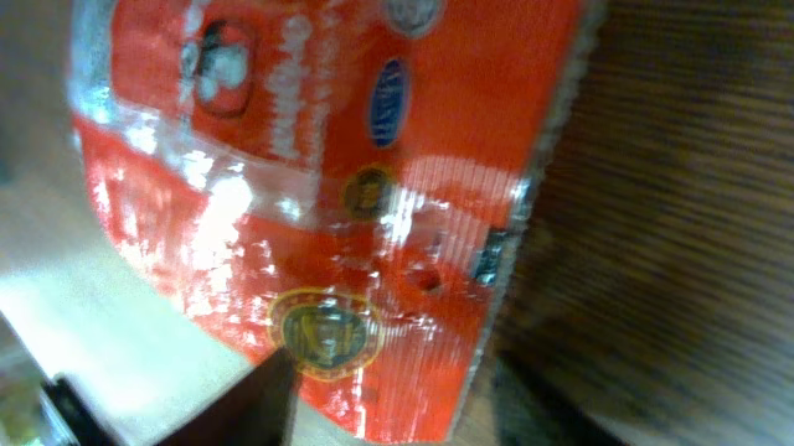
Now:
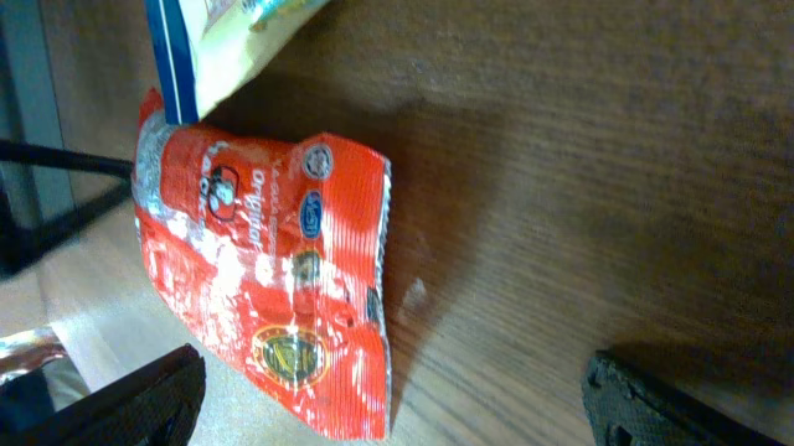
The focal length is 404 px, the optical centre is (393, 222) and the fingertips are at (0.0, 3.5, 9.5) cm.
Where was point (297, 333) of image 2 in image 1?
[339, 300]
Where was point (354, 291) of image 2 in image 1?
[453, 234]
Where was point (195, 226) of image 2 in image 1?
[172, 131]
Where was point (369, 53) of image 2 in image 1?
out of view
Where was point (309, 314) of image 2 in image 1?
[363, 270]
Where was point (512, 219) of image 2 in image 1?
[777, 112]
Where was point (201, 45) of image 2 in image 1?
out of view
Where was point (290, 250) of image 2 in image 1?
[345, 165]
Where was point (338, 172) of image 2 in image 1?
[453, 14]
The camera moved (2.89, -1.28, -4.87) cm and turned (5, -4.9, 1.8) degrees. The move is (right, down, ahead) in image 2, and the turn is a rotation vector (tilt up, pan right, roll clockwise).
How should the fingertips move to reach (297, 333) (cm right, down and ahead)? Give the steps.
Same point in image 1: (339, 300)
Lens distortion: small
With the camera's turn undone = (339, 300) rotated by (-5, 4.9, -1.8) degrees = (376, 338)
Parallax in x = 376 - 297 = 79 px
Pixels from centre = 376 - 393 = -17 px
Depth = (focal length * move right - pixels from centre * move ahead) / parallax = (404 * 2.89 - (-17) * (-4.87)) / 79 = (1167.56 - 82.79) / 79 = 1084.77 / 79 = 13.7 cm
Right of the camera = (x - centre x) * depth / focal length = (297 - 393) * 13.7 / 404 = -3.3 cm
Down from the camera = (y - centre y) * depth / focal length = (333 - 222) * 13.7 / 404 = 3.8 cm
From the fingertips = (right, down, depth) - fingertips = (-3.3, 3.8, 13.7) - (0.0, 3.5, 9.5) = (-3.3, 0.3, 4.2) cm
Would closing now pinch that exact spot? no
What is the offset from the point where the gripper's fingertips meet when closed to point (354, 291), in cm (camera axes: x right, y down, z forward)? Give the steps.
Same point in image 1: (453, 234)
Lens distortion: small
With the camera's turn undone = (453, 234) rotated by (-5, 4.9, -1.8) degrees = (490, 267)
Parallax in x = 490 - 354 = 136 px
Pixels from centre = 490 - 393 = 97 px
Depth = (focal length * move right - pixels from centre * move ahead) / parallax = (404 * 2.89 - 97 * (-4.87)) / 136 = (1167.56 - (-472.39)) / 136 = 1639.95 / 136 = 12.1 cm
Right of the camera = (x - centre x) * depth / focal length = (354 - 393) * 12.1 / 404 = -1.2 cm
Down from the camera = (y - centre y) * depth / focal length = (291 - 222) * 12.1 / 404 = 2.1 cm
From the fingertips = (right, down, depth) - fingertips = (-1.2, 2.1, 12.1) - (0.0, 3.5, 9.5) = (-1.2, -1.4, 2.6) cm
Would closing now pinch that exact spot? no
